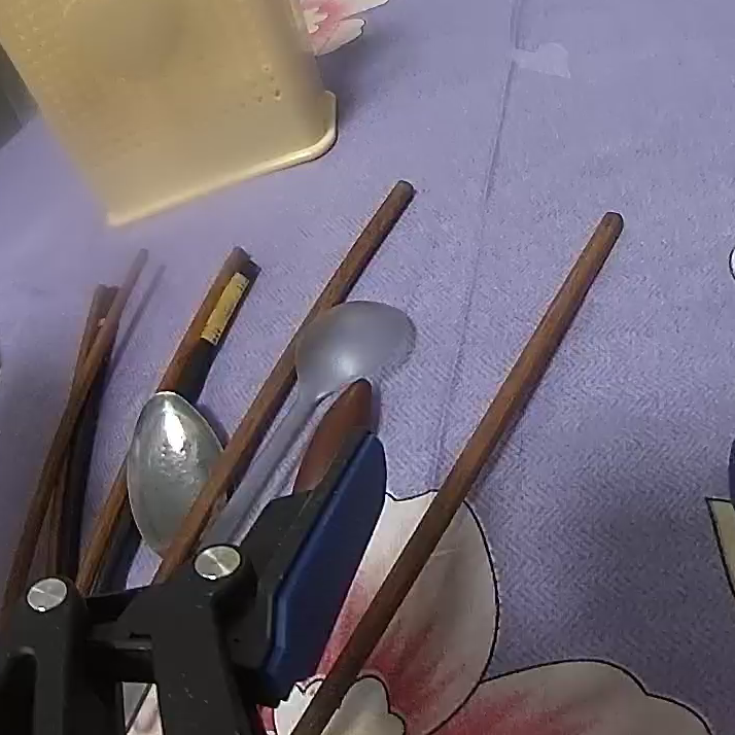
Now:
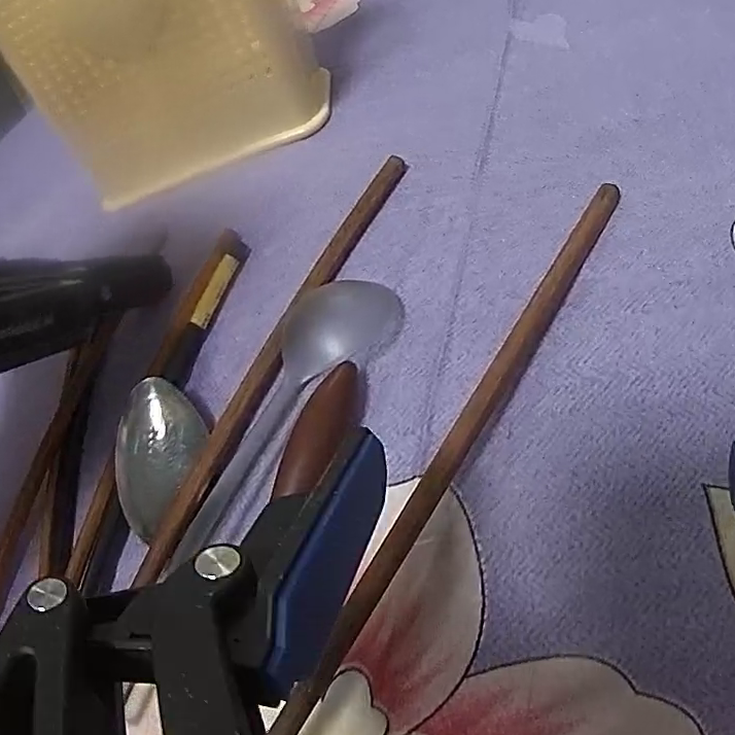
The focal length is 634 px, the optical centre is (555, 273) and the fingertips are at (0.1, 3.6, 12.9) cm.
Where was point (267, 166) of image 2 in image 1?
[274, 187]
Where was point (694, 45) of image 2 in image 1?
[692, 78]
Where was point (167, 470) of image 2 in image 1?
[180, 484]
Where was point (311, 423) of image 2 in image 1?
[326, 439]
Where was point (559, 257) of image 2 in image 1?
[566, 283]
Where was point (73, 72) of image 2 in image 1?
[83, 87]
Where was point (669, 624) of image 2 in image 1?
[676, 629]
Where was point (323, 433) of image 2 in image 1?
[340, 449]
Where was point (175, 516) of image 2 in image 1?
[189, 529]
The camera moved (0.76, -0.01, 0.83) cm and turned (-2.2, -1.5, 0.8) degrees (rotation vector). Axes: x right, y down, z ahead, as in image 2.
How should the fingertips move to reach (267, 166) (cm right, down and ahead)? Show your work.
Same point in image 1: (274, 187)
Lens distortion: too large to triangulate
Estimated depth ≈ 26.3 cm
Right of the camera ≈ -13.1 cm
Down from the camera ≈ -4.8 cm
From the fingertips = (right, down, depth) - fingertips = (-13.1, -4.8, 26.3) - (0.1, 3.6, 12.9) = (-13.2, -8.4, 13.4) cm
Between the fingers? no
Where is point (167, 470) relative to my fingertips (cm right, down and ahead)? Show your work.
Same point in image 1: (180, 484)
Lens distortion: too large to triangulate
Estimated depth ≈ 15.6 cm
Right of the camera ≈ -11.5 cm
Down from the camera ≈ 5.9 cm
From the fingertips = (right, down, depth) - fingertips = (-11.5, 5.9, 15.6) - (0.1, 3.6, 12.9) = (-11.6, 2.3, 2.7) cm
Between the fingers? no
